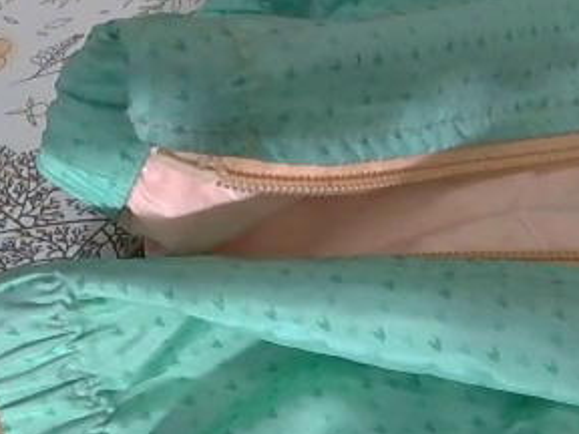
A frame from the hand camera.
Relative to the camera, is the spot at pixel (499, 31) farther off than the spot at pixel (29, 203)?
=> no
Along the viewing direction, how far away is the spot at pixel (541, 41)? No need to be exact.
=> 7 inches or so.
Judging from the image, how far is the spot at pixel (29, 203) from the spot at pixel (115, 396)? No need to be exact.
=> Roughly 3 inches.
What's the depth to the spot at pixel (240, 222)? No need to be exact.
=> Around 7 inches.
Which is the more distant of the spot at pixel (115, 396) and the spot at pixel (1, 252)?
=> The spot at pixel (1, 252) is deeper.
